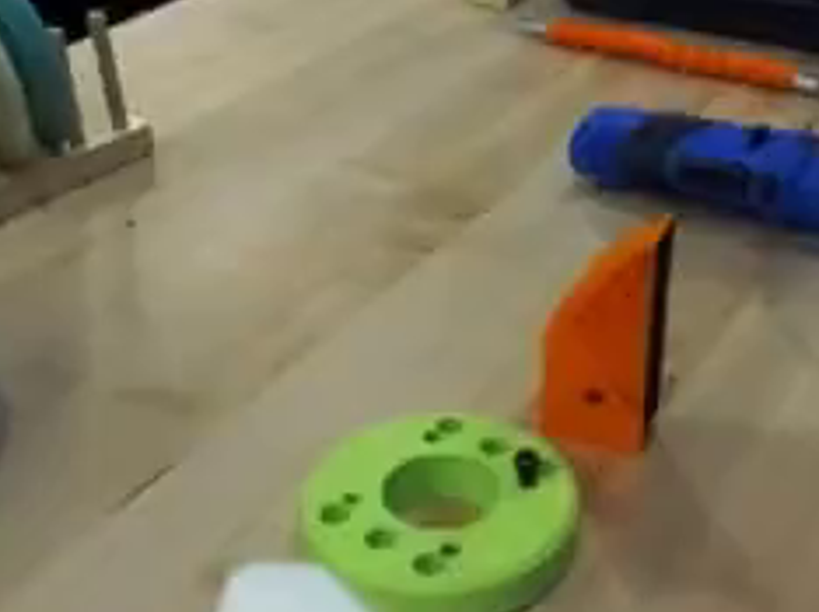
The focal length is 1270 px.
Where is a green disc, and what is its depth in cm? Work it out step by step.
Pixel: (446, 494)
Edges: (302, 521), (575, 521)
Apparent span = 575 − 302 = 273 px
True span ≈ 8.6 cm
Depth = focal length × true span ÷ apparent span = 1270 × 8.6 ÷ 273 = 40.0 cm
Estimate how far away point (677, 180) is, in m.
0.61
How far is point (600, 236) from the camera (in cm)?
59.4
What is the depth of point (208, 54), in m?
0.77
